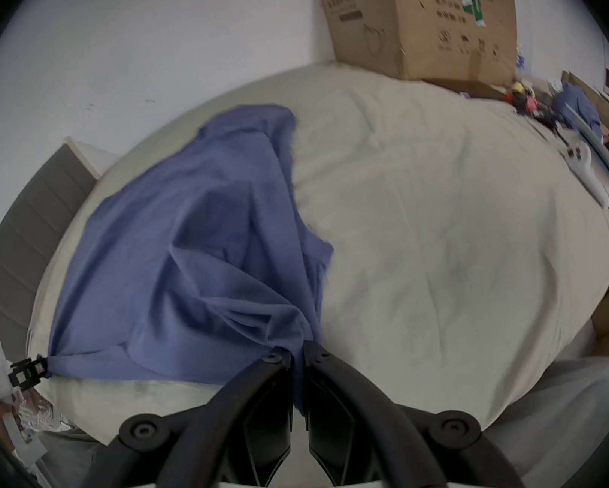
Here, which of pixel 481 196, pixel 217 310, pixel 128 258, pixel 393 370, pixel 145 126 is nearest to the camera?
pixel 393 370

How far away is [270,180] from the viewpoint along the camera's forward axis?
21.6cm

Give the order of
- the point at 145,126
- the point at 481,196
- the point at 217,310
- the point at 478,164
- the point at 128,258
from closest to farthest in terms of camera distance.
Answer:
1. the point at 217,310
2. the point at 481,196
3. the point at 478,164
4. the point at 128,258
5. the point at 145,126

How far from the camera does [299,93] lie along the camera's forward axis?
44.3 cm

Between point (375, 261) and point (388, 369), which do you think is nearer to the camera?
point (388, 369)

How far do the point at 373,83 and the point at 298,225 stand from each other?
0.471 meters

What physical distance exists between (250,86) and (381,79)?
54.9 centimetres

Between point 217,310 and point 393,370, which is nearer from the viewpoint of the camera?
point 393,370

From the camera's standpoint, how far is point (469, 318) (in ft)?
0.366

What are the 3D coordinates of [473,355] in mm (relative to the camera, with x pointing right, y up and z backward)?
(111, -72, -97)

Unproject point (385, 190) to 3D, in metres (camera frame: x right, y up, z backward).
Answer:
(0.078, 0.052, -0.193)

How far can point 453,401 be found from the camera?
0.281ft

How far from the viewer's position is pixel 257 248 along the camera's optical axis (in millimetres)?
177

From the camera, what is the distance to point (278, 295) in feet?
0.450

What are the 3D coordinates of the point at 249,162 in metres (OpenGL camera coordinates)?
(-0.068, 0.102, -0.249)

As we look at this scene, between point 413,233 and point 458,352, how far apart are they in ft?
0.319

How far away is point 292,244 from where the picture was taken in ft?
0.546

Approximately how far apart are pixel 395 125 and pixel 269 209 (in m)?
0.228

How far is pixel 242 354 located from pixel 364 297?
0.095 m

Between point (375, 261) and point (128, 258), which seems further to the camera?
point (128, 258)

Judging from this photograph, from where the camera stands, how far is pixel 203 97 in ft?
2.661

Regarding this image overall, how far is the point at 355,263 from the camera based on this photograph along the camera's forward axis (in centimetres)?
15.8

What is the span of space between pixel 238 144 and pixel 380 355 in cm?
31.5
